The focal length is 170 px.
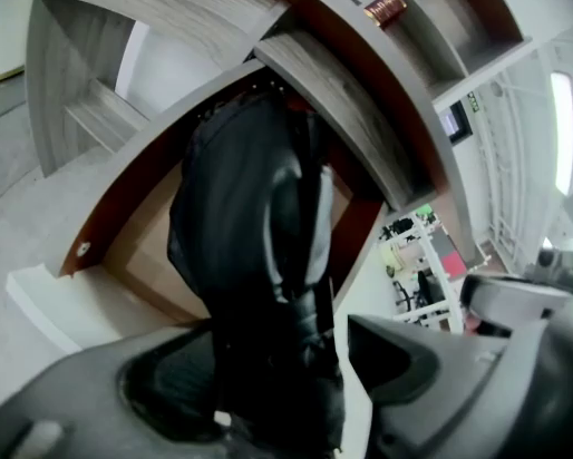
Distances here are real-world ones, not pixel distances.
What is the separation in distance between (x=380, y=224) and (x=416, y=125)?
4.09 inches

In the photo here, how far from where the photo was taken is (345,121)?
13.0cm

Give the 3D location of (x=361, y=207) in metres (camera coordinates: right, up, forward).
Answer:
(0.095, 0.028, 0.204)

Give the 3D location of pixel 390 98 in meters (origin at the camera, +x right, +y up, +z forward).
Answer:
(0.095, 0.120, 0.119)

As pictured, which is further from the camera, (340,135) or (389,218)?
(389,218)

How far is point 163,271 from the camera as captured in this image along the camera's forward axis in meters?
0.113

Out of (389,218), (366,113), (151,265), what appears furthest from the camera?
(389,218)

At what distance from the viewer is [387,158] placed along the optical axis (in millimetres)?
153

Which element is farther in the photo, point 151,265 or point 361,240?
point 361,240

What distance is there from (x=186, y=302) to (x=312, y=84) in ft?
0.677

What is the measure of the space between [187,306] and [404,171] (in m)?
0.256

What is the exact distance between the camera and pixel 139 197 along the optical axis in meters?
0.103

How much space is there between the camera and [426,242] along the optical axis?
2.127 m

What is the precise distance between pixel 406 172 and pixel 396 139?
0.125ft

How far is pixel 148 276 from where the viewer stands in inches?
4.20

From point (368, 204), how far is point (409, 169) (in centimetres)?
6.5

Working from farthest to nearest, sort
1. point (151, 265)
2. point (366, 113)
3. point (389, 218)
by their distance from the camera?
1. point (389, 218)
2. point (366, 113)
3. point (151, 265)

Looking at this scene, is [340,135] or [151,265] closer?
[151,265]

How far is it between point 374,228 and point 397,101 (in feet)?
0.408

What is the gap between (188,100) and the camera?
8.3cm

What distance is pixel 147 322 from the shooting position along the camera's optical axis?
93 millimetres

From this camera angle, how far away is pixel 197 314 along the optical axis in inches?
4.81

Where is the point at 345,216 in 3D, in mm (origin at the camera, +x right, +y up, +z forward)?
(78, 17, 218)
